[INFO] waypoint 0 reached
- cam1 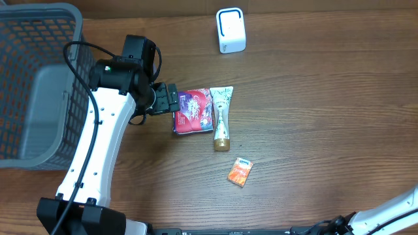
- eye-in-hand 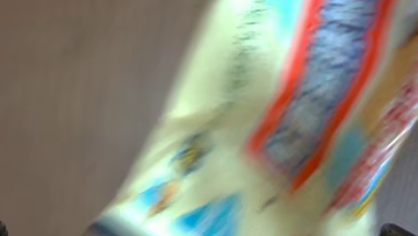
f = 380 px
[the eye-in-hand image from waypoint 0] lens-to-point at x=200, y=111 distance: 8 inches
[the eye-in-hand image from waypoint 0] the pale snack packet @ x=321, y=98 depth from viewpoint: 6 inches
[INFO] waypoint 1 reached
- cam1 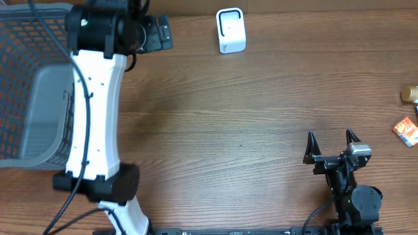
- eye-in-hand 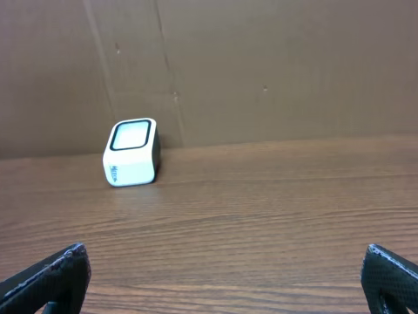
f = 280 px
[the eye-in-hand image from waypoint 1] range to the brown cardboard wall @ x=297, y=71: 22 inches
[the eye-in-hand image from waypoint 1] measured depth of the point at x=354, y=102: 22 inches
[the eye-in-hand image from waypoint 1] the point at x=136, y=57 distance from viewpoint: 23 inches
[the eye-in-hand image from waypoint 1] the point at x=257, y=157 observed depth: 22 inches
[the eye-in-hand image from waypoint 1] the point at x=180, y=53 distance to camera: 22 inches
